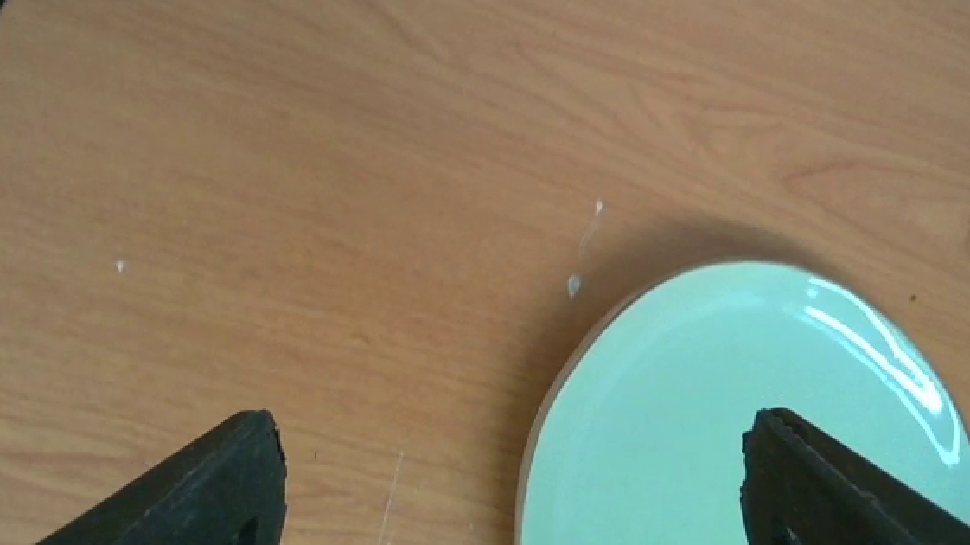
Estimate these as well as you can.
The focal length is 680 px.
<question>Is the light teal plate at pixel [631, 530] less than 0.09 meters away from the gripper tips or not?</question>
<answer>nope</answer>
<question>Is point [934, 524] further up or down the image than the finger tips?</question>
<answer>down</answer>
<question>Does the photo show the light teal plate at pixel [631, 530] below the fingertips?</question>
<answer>yep</answer>
